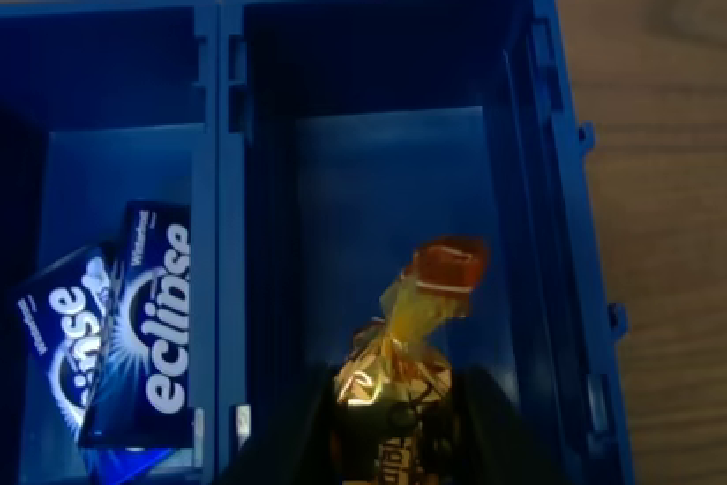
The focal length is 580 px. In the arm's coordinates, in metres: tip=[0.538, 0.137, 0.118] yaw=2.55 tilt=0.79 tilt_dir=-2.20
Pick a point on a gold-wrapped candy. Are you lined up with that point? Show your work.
Gold-wrapped candy: at (401, 380)
Spot straight below the gripper: (408, 366)
Gap right in the picture ≈ -0.002 m
Gap up in the picture ≈ -0.001 m
Picture right, in the arm's axes = (cos(yaw), sin(yaw)) = (cos(2.55), sin(2.55)) = (-0.830, 0.558)
Picture up, in the arm's axes = (-sin(yaw), cos(yaw)) = (-0.558, -0.830)
Move = gap right × picture right + gap up × picture up = -0.002 × (-0.830, 0.558) + (-0.001) × (-0.558, -0.830) = (0.002, 0.000) m
Goal = tip + move = (0.538, 0.137) + (0.002, 0.000) = (0.540, 0.137) m
Distance to move = √(0.002² + 0.000²) = 0.002 m
Lined up (within 0.02 m)? 0.002 < 0.02, so yes
